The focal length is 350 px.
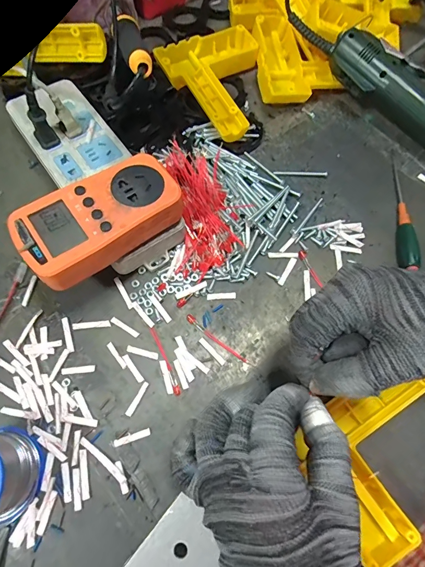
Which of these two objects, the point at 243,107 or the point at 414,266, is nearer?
the point at 414,266

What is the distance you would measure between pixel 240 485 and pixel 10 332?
0.24 metres

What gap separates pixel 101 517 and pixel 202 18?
22.42 inches

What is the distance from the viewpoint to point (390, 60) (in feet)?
1.19

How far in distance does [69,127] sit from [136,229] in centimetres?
15.1

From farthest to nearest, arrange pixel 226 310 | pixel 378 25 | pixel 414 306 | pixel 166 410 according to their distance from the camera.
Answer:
pixel 378 25, pixel 226 310, pixel 166 410, pixel 414 306

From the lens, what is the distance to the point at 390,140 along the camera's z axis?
395 millimetres

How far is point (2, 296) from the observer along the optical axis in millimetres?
321

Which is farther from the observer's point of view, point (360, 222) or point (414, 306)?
point (360, 222)

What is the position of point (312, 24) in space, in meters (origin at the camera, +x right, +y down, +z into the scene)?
(0.114, -0.294, 0.396)

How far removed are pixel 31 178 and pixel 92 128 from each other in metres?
0.09

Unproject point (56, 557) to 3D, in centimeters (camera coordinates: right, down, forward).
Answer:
(-11.3, 19.8, 25.1)

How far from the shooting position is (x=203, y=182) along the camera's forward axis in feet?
1.12

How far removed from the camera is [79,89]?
1.252ft

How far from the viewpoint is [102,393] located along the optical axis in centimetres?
29.1

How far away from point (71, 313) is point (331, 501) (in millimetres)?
246

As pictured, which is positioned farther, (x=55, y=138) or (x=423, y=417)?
(x=55, y=138)

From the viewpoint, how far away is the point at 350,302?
0.20m

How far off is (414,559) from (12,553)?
286mm

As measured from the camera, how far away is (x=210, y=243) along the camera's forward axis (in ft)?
1.09

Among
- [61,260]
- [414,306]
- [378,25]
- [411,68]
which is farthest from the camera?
[378,25]

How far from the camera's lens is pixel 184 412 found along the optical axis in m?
0.29

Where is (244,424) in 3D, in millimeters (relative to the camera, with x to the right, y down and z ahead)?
(19, 83, 206)
